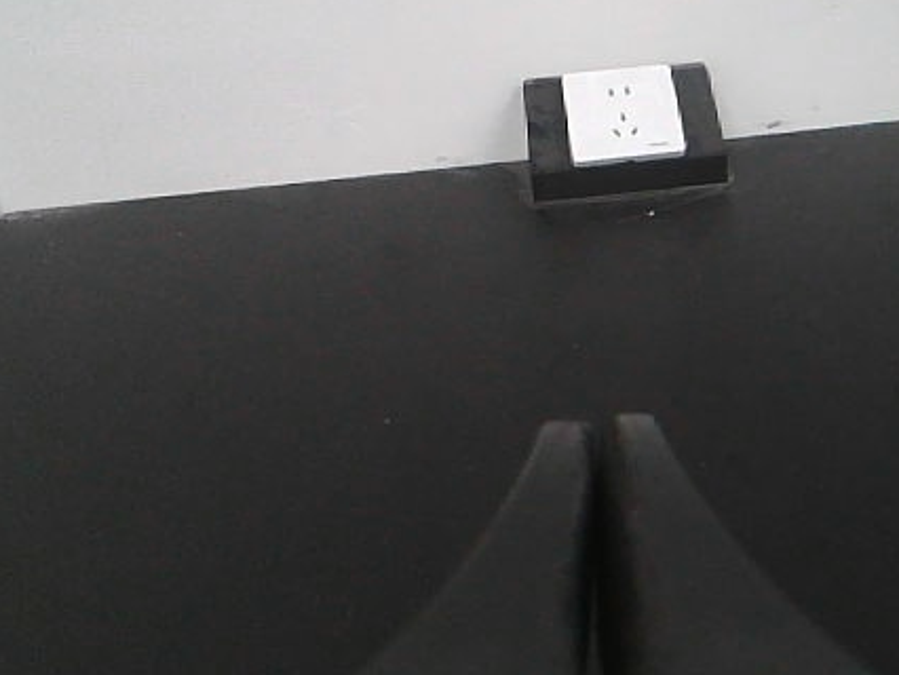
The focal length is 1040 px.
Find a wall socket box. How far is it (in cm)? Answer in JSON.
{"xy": [627, 131], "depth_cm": 77.2}
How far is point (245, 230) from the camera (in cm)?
76.6
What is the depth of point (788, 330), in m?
0.588
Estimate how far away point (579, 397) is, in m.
0.547
